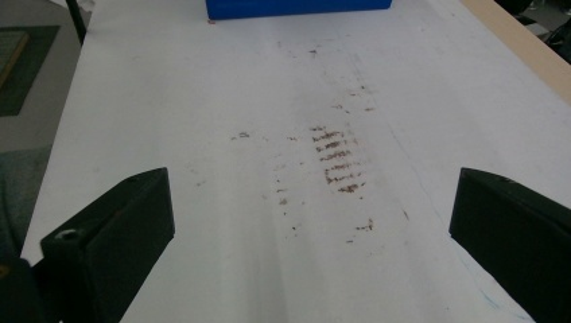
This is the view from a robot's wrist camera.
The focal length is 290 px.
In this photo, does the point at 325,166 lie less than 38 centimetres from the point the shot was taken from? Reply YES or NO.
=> YES
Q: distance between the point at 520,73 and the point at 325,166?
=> 27.1 centimetres
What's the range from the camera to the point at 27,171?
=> 34.4 centimetres
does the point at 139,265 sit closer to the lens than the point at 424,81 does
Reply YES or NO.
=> YES
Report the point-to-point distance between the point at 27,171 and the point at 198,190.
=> 26.5 centimetres
